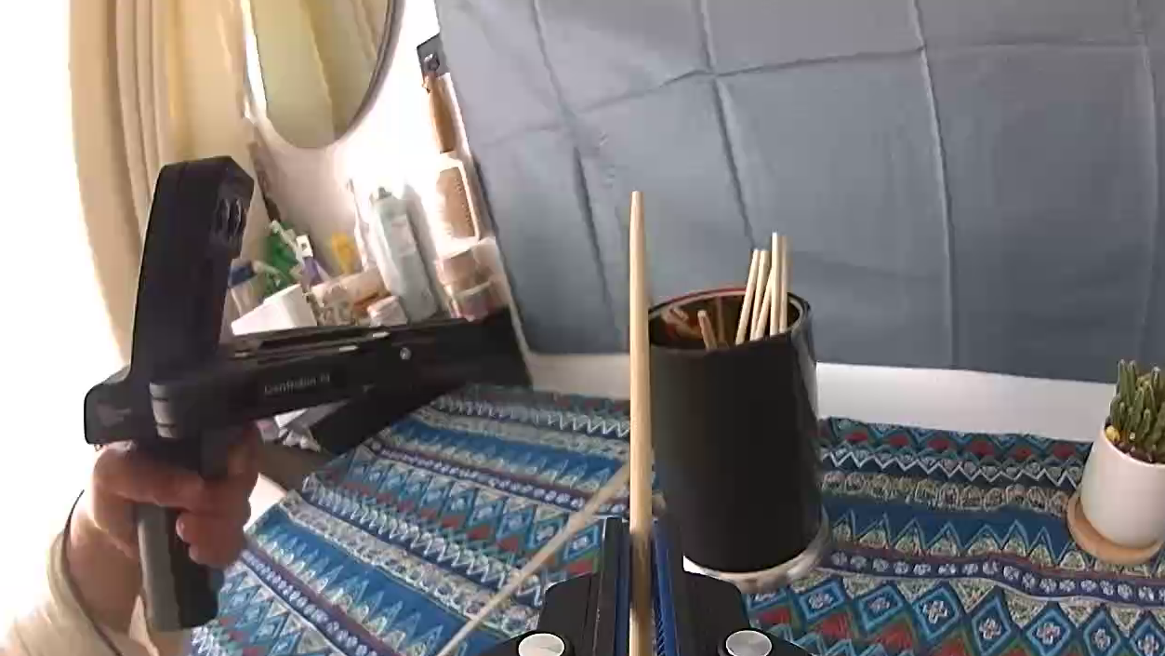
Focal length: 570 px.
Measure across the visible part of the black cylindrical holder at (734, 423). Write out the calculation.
Real size ≈ 19.1 cm
Edges: (724, 290), (749, 588)
Apparent size = √((749 − 724)² + (588 − 290)²) = 299 px
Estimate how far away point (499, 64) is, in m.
0.62
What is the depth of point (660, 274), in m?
0.65
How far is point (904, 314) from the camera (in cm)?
50.4
